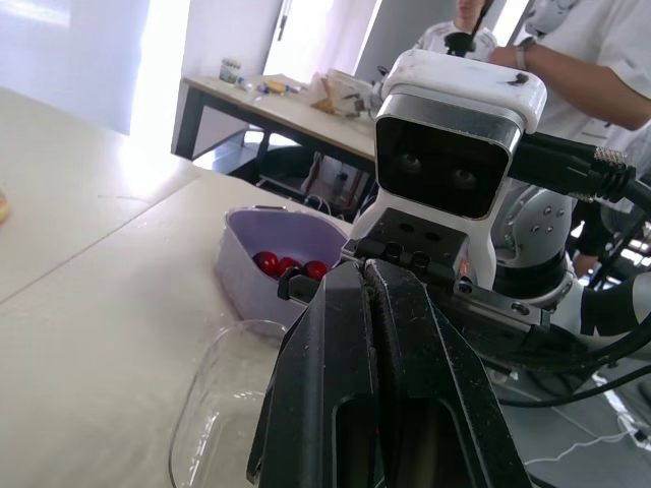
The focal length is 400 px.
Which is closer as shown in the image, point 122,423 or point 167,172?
point 122,423

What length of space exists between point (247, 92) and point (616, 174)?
1376 mm

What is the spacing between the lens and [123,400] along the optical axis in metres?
0.285

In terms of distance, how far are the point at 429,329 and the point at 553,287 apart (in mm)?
245

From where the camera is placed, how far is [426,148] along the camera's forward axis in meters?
0.124

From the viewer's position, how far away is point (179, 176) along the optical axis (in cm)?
64.6

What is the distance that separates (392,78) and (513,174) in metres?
0.048

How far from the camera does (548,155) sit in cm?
11.6

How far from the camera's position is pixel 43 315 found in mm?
324

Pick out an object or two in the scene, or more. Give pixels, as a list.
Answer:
- table (336, 128)

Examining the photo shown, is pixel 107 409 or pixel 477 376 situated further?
pixel 107 409

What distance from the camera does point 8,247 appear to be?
1.230 feet

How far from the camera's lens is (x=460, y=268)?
138 mm

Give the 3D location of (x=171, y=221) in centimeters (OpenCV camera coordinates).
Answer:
(-20.1, -3.0, 51.7)

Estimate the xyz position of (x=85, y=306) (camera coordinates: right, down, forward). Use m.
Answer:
(-0.211, 0.055, 0.348)

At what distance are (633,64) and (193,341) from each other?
3.188ft

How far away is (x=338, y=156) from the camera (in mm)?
1209

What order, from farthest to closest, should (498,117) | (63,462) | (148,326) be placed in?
(148,326)
(63,462)
(498,117)
